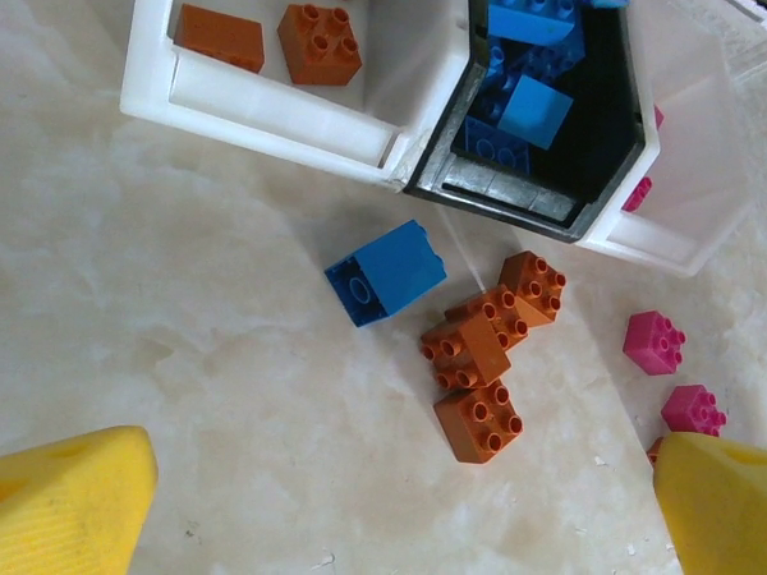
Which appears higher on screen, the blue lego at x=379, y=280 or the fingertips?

the blue lego at x=379, y=280

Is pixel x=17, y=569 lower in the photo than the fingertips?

yes

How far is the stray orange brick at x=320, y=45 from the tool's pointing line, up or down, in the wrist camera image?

up 0.064 metres

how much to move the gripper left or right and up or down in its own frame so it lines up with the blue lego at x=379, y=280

left 0.011 metres, down 0.025 metres

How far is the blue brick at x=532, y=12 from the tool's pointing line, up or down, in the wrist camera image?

up 0.080 metres

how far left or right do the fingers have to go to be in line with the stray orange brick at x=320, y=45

left 0.041 metres

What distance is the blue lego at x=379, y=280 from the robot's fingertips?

approximately 0.125 metres

